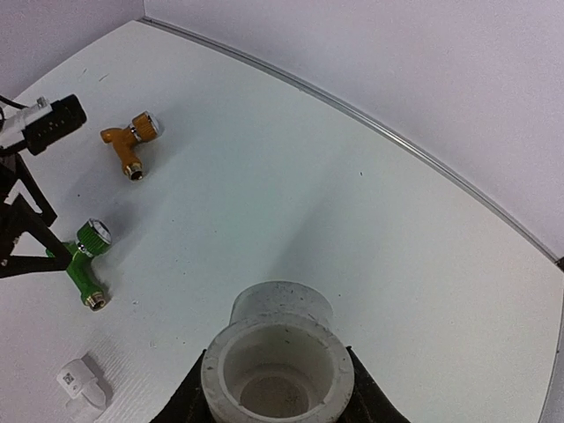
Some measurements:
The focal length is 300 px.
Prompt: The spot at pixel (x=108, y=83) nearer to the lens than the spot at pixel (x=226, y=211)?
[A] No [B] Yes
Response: [A]

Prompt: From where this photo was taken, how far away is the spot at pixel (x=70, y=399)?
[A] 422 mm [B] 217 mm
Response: [B]

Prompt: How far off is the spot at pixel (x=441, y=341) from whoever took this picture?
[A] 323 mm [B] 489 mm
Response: [A]

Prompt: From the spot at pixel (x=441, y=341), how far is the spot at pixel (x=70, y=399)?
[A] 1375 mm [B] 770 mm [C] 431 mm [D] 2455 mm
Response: [C]

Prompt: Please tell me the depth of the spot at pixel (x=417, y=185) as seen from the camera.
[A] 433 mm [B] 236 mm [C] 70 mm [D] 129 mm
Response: [A]

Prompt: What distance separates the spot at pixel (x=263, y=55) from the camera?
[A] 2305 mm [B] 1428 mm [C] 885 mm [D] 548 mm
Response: [D]

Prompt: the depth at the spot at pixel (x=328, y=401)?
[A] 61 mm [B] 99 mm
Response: [A]

